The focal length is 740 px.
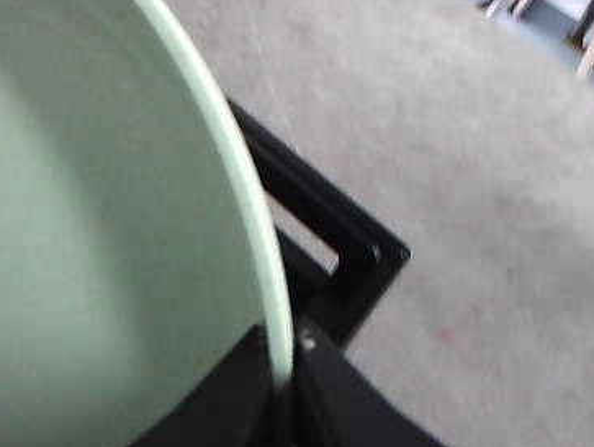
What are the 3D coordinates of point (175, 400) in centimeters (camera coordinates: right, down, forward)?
(-2.5, 3.6, 15.2)

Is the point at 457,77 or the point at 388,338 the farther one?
the point at 457,77

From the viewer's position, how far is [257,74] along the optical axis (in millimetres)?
536

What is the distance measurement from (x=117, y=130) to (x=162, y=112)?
1.4 cm

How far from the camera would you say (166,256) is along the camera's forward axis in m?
0.146

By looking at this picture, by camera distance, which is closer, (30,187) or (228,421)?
(228,421)

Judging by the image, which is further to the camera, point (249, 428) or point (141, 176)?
point (141, 176)

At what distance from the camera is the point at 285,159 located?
0.342 meters

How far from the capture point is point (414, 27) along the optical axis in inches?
27.66

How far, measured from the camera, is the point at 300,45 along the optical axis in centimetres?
59.2

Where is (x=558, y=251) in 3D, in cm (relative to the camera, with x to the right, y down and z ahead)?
(17.9, 1.9, 51.5)

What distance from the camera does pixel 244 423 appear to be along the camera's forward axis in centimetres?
9.4

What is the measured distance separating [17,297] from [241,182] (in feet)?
0.244

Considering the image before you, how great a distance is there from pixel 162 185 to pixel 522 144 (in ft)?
1.694

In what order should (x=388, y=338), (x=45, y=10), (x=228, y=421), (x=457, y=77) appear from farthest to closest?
(x=457, y=77)
(x=388, y=338)
(x=45, y=10)
(x=228, y=421)

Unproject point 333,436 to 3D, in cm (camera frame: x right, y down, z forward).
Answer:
(0.4, 2.6, 9.0)

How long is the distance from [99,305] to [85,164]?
3.0 centimetres

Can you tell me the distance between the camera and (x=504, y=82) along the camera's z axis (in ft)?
2.254

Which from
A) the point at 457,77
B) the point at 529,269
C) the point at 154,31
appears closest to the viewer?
the point at 154,31

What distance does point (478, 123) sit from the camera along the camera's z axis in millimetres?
609

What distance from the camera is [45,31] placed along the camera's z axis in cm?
14.3

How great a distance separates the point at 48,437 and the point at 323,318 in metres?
0.185

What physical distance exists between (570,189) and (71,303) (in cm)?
50.2
